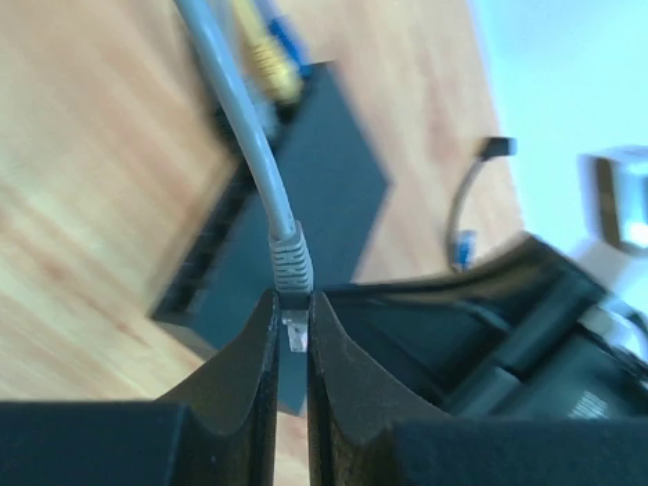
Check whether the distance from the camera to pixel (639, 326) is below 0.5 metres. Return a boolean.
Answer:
true
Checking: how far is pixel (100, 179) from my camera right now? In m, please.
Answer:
0.200
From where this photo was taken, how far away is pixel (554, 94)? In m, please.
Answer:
0.589
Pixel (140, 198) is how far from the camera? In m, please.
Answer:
0.216
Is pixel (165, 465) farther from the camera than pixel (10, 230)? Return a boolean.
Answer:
false
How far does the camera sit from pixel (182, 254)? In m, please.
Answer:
0.237
